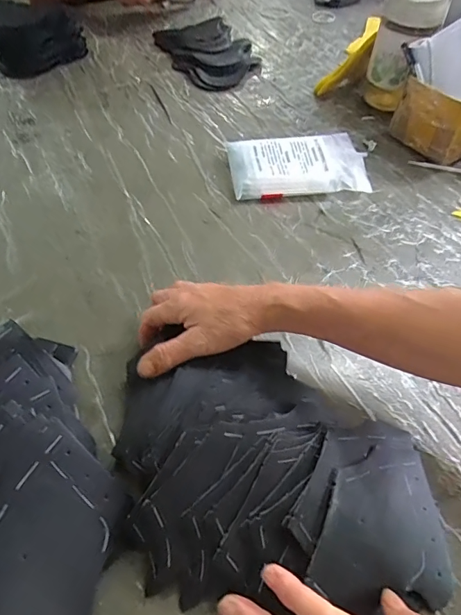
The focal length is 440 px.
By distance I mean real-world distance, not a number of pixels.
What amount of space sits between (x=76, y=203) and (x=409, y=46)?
0.46 meters

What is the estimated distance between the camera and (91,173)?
1.859ft

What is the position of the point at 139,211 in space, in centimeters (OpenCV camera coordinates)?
(-10.9, -11.5, 52.6)

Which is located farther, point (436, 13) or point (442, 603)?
point (436, 13)

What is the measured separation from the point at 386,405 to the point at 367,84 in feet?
1.70

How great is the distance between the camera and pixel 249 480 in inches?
12.04

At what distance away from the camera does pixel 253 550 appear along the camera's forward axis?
0.29m

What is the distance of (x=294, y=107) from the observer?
665 mm

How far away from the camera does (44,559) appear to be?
285 millimetres

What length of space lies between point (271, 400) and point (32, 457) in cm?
17.8

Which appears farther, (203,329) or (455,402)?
(455,402)

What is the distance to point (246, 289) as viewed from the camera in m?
0.36

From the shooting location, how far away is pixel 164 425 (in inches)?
12.99

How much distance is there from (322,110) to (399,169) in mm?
155

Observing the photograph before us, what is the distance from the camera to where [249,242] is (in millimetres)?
504

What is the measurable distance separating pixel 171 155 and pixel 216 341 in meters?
0.35

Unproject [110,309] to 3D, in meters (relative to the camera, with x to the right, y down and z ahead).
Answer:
(-0.121, 0.002, 0.443)

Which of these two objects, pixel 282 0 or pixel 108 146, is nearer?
pixel 108 146

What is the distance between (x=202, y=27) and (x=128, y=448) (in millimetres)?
748

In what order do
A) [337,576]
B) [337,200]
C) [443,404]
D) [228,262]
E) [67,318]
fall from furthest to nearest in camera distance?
1. [337,200]
2. [228,262]
3. [67,318]
4. [443,404]
5. [337,576]

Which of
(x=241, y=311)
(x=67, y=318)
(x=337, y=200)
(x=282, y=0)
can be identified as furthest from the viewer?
(x=282, y=0)

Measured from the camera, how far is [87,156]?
23.01 inches

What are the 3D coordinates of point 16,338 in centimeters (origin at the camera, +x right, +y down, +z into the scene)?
(-18.6, 2.7, 38.1)
